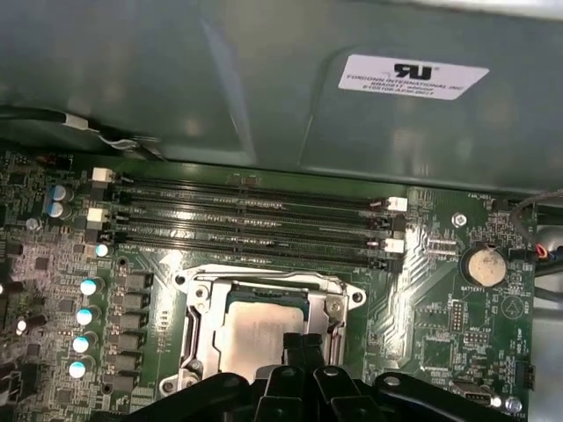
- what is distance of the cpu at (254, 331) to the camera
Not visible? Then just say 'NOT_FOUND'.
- around 6.9 inches
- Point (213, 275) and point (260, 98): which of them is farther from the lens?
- point (213, 275)
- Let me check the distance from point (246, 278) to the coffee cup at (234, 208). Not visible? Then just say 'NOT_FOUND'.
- NOT_FOUND
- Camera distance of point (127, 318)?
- around 6.9 inches
